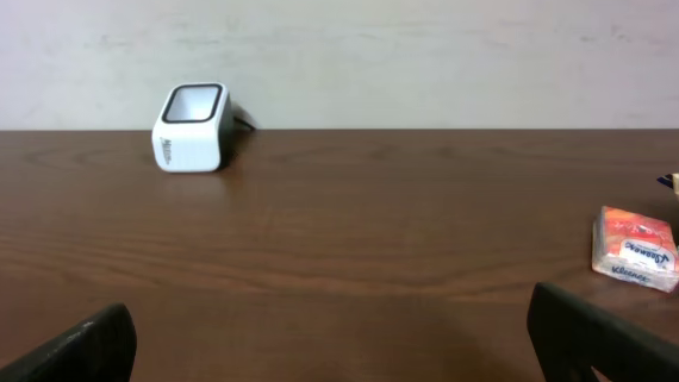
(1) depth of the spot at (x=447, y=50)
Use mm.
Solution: approx. 546 mm
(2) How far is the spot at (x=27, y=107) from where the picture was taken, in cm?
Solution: approx. 64.3 cm
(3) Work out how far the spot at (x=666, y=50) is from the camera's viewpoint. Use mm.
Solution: approx. 528 mm
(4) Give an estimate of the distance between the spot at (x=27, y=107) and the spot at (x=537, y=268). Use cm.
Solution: approx. 80.6 cm
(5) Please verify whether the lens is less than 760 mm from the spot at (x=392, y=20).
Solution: yes
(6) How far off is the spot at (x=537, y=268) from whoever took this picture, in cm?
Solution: approx. 34.6 cm
